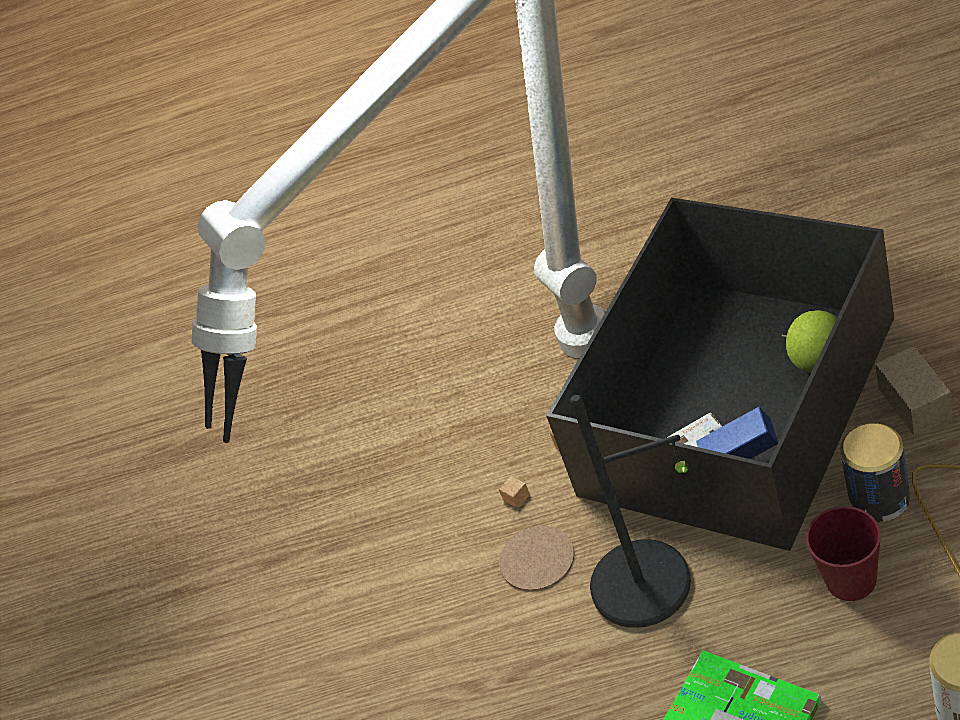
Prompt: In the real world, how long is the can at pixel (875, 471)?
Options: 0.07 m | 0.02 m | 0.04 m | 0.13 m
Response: 0.13 m

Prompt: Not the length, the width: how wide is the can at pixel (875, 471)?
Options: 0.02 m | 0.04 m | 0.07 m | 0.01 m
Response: 0.07 m

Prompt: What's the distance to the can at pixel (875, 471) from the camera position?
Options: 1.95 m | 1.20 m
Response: 1.95 m

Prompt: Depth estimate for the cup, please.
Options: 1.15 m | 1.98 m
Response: 1.98 m

